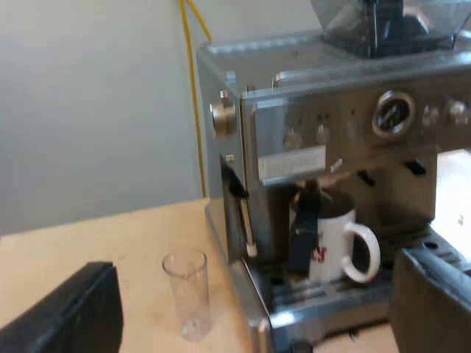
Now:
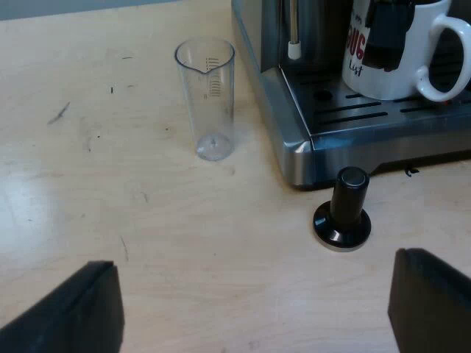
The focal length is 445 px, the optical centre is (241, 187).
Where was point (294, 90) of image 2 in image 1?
[254, 279]
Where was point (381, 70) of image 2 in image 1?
[316, 262]
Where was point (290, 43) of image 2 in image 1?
[248, 245]
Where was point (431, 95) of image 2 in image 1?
[356, 277]
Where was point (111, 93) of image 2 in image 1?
hidden
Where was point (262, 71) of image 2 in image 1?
[230, 264]
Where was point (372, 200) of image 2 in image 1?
out of view
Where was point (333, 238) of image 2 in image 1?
out of view
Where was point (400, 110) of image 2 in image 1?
[335, 290]
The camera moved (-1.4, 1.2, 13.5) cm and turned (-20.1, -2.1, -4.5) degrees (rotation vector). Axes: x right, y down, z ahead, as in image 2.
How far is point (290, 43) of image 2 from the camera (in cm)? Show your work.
Match in image 1: (248, 245)
Lens distortion: small
Corrected for the turn = (248, 245) rotated by (20.1, 2.1, 4.5) degrees = (266, 88)
Shift in y = 88 - 43 = 45 px
Pixels from centre = 88 - 187 = -99 px
Depth = (focal length · move down - pixels from centre · move ahead) / shift = (445 · 1.2 - (-99) · 13.5) / 45 = (534 - (-1336.5)) / 45 = 1870.5 / 45 = 41.6 cm
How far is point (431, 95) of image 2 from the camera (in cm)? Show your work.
Match in image 1: (356, 277)
Lens distortion: small
Corrected for the turn = (356, 277) rotated by (20.1, 2.1, 4.5) degrees = (371, 129)
Shift in x = 371 - 431 = -60 px
Pixels from centre = 371 - 241 = 130 px
Depth = (focal length · move right - pixels from centre · move ahead) / shift = (445 · (-1.4) - 130 · 13.5) / (-60) = (-623 - 1755) / (-60) = -2378 / (-60) = 39.6 cm
